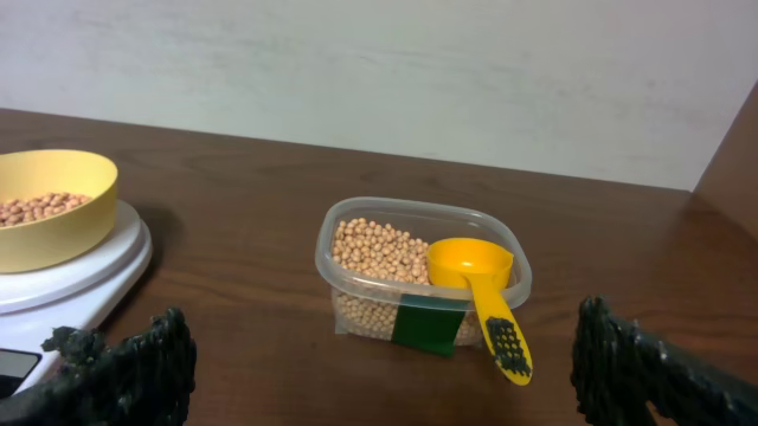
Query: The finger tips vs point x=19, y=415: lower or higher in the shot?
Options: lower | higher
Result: higher
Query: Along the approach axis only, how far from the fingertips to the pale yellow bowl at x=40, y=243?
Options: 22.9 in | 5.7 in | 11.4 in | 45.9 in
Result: 5.7 in
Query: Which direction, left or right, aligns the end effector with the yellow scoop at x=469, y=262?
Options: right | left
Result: right
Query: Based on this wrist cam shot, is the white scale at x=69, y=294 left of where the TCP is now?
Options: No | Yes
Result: Yes
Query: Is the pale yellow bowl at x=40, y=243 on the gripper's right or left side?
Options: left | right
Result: left
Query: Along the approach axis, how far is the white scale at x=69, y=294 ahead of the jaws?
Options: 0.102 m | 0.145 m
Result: 0.145 m
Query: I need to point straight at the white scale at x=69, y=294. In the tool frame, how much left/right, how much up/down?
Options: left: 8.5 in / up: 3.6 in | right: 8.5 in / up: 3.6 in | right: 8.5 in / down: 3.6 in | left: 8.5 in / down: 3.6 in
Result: left: 8.5 in / down: 3.6 in
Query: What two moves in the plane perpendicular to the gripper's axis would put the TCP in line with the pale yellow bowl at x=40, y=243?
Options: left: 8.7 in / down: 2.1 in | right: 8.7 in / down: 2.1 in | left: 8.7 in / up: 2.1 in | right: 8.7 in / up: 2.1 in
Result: left: 8.7 in / down: 2.1 in
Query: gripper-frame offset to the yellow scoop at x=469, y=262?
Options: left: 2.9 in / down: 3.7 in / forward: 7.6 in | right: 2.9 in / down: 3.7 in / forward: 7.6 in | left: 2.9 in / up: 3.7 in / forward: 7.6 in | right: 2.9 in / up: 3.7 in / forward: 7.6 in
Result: right: 2.9 in / down: 3.7 in / forward: 7.6 in
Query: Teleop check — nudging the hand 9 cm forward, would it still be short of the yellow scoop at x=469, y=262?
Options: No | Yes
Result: Yes
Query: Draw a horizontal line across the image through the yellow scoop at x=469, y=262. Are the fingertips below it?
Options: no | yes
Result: yes
